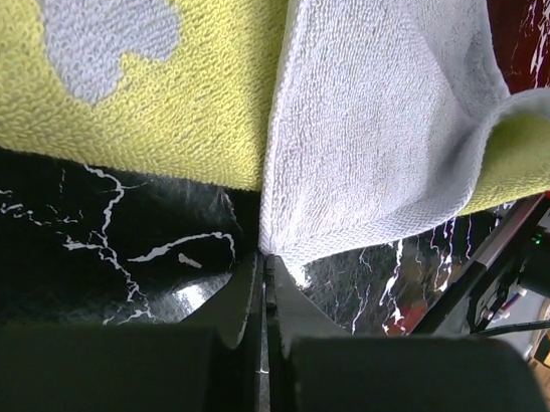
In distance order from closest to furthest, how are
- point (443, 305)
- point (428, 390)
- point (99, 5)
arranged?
point (428, 390), point (99, 5), point (443, 305)

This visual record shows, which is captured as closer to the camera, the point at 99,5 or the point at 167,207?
the point at 99,5

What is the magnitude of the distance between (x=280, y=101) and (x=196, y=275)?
66 millimetres

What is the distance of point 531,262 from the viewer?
39.6 centimetres

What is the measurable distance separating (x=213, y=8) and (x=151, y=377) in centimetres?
9.2

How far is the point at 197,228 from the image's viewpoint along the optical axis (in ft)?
0.427

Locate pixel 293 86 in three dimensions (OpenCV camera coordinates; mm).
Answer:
(5, -36, 121)

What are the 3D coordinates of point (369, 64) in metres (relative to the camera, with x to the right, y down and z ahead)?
(0.033, -0.050, 0.139)

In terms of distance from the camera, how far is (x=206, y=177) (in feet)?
0.377

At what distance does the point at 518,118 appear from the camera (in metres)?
0.192

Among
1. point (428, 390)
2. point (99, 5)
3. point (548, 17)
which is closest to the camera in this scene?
point (428, 390)

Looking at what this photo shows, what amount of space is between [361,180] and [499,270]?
291 millimetres

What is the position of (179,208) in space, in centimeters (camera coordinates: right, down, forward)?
(-3.0, 0.1, 12.2)

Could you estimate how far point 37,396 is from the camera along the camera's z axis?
3.0cm

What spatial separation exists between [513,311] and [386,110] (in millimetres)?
453

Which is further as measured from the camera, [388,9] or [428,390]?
[388,9]

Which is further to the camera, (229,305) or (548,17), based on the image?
(548,17)

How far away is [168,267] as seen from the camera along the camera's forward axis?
12.7 cm

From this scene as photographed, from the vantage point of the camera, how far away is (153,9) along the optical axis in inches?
3.48

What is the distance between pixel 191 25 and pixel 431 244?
0.225 m

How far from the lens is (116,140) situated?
9.1 cm

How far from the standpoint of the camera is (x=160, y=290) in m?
0.129

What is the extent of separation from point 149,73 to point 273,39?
0.131 feet
